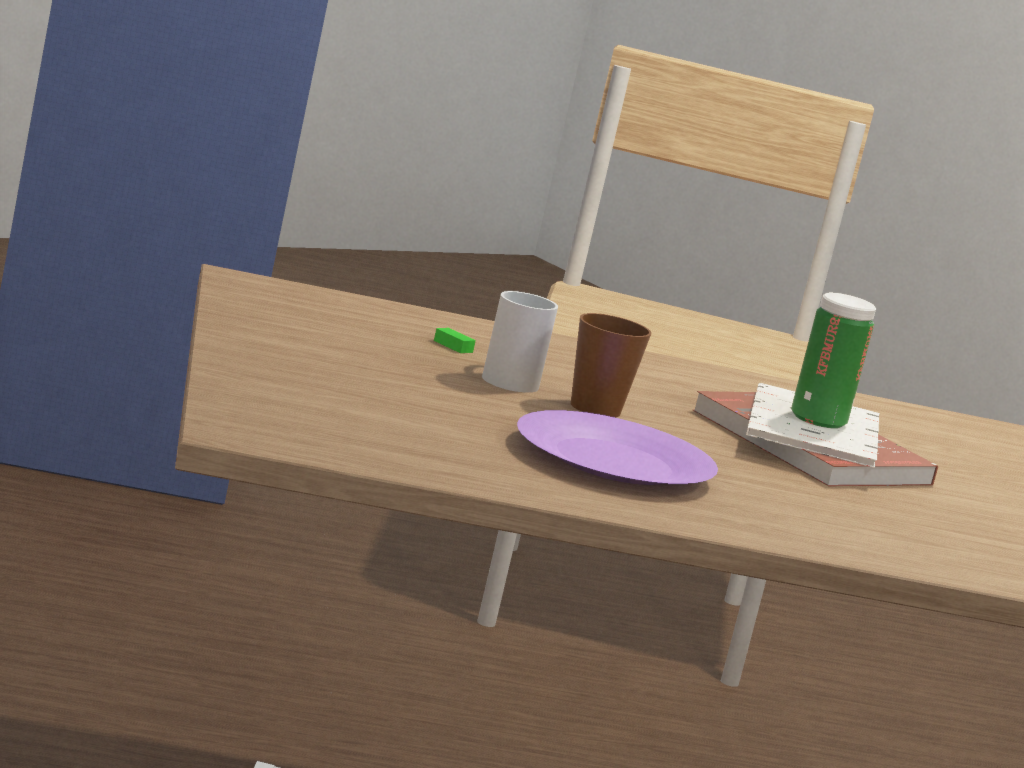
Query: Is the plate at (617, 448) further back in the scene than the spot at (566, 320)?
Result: No.
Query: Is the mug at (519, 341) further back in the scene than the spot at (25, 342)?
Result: No.
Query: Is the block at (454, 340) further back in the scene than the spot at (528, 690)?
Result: No.
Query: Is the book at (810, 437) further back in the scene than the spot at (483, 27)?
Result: No.
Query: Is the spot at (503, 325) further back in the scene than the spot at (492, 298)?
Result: No.
